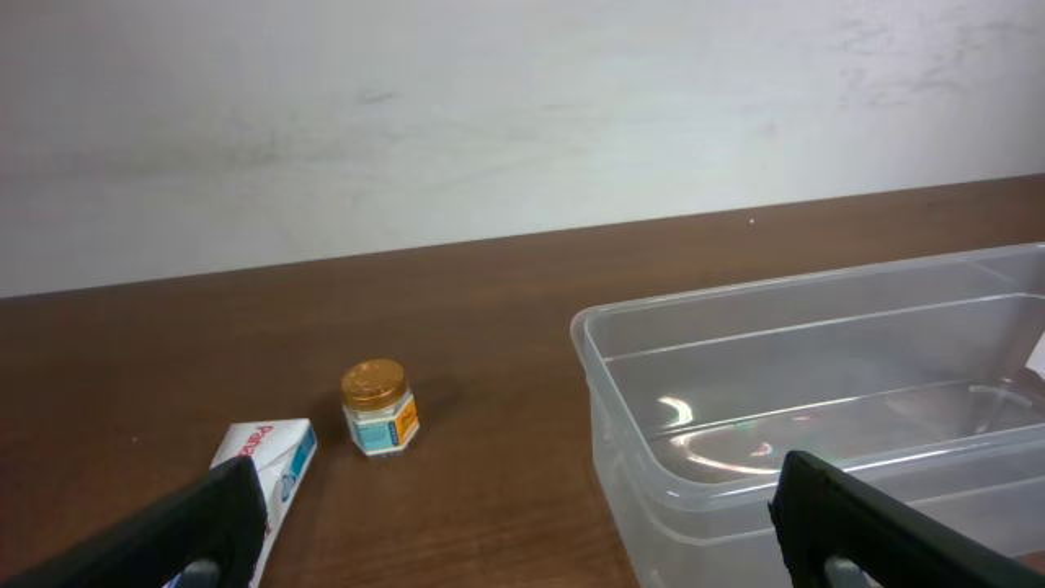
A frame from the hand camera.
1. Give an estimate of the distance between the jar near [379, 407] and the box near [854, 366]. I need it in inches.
About 11.7in apart.
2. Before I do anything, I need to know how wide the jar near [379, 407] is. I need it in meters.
Roughly 0.040m.
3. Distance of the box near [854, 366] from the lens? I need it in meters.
0.335m or so.
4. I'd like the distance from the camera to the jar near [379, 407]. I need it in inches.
Estimated at 12.5in.
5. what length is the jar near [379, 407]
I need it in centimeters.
close to 5.9cm
